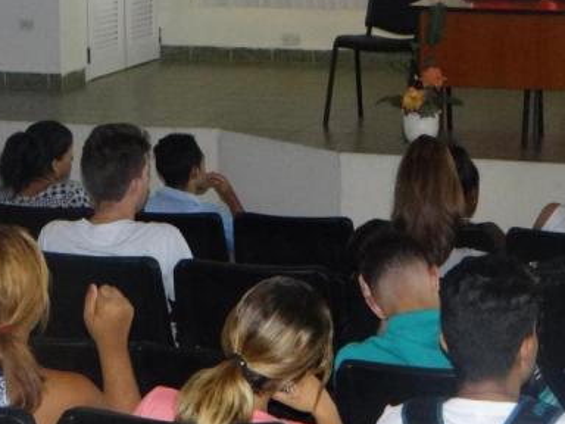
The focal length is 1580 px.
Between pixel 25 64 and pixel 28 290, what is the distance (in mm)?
7641

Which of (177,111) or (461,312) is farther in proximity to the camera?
(177,111)

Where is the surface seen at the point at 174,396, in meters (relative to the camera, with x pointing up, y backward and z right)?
(-0.38, -3.24, -0.22)

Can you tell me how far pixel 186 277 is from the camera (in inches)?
182

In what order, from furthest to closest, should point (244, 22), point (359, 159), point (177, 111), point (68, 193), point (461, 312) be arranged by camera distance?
point (244, 22) → point (177, 111) → point (359, 159) → point (68, 193) → point (461, 312)

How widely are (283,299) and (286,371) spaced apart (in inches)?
5.5

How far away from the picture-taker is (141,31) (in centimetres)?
1200

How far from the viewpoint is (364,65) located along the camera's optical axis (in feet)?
38.8

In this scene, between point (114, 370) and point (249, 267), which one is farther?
point (249, 267)

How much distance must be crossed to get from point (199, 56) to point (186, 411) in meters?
9.50

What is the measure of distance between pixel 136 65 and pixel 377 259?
27.4ft

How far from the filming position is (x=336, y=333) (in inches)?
188

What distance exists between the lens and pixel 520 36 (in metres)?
8.54

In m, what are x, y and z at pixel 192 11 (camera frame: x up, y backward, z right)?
(1.58, -12.37, -0.71)

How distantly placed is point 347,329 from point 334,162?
3326 millimetres

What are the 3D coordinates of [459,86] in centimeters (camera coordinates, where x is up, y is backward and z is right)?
(69, -862, 97)

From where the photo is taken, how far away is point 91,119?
9.36 m

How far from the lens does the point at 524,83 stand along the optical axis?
8.56 meters

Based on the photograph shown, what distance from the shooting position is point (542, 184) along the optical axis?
7.75 meters

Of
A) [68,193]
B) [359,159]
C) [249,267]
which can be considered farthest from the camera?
[359,159]

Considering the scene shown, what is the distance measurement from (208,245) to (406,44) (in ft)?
13.3

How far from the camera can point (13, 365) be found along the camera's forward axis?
3.28 metres

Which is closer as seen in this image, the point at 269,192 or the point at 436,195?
the point at 436,195
